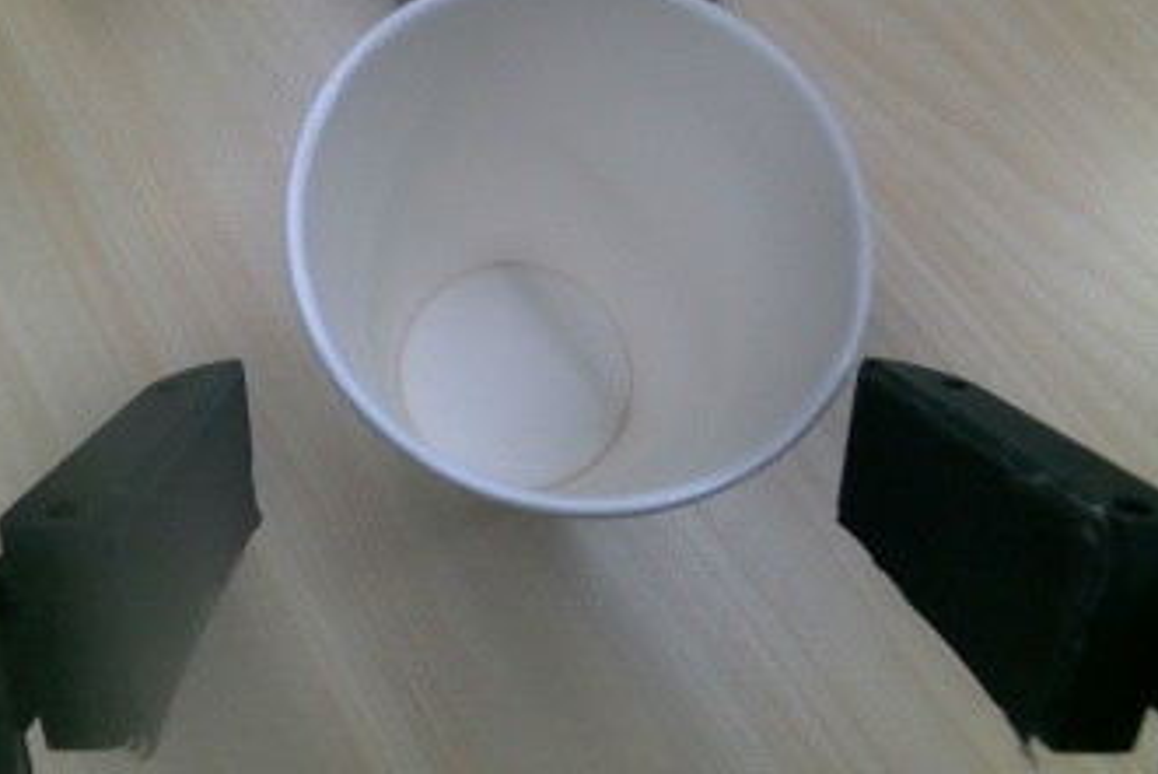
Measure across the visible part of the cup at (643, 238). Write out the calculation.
Real span ≈ 7.7 cm
Edge pixels: (288, 238), (869, 238)
Span in the image = 869 - 288 = 581 px
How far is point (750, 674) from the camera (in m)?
0.17
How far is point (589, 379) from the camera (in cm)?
18.8
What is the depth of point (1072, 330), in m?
0.20
